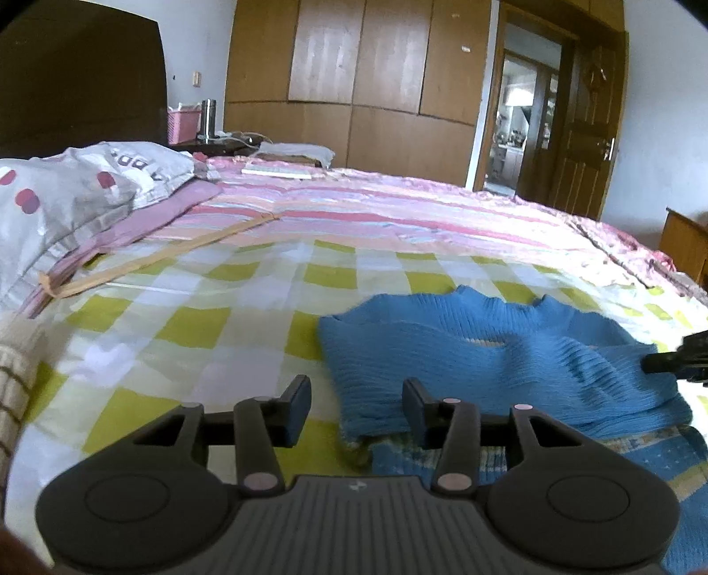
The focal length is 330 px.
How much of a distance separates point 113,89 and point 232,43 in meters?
1.369

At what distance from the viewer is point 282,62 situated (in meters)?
1.613

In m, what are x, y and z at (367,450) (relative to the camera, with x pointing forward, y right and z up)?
(0.158, 0.005, -0.073)

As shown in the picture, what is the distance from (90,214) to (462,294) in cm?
47.6

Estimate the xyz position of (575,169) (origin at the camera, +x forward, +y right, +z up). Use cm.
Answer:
(215.9, 185.1, 117.1)

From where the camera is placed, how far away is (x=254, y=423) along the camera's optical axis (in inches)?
3.25

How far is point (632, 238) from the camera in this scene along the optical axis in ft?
3.200

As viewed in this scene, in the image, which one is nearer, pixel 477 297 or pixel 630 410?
pixel 630 410

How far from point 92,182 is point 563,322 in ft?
2.040

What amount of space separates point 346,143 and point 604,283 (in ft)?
5.959

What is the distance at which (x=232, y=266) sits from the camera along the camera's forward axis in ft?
1.160

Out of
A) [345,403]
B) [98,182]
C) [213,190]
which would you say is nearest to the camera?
[345,403]

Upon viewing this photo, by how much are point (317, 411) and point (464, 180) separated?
223.3 cm

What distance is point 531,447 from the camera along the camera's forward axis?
0.067 metres

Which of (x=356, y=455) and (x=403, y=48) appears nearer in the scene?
(x=356, y=455)

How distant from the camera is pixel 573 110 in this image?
2059mm

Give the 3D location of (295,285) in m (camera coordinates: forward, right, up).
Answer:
(0.320, -0.060, 0.022)

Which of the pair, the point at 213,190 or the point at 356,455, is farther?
the point at 213,190

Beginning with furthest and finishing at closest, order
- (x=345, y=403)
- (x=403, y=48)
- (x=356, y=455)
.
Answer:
1. (x=403, y=48)
2. (x=345, y=403)
3. (x=356, y=455)

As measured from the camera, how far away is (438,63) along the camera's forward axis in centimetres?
162.6

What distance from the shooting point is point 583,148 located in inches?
79.18

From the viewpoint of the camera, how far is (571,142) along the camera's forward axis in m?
2.179

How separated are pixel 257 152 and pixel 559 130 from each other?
2772 mm
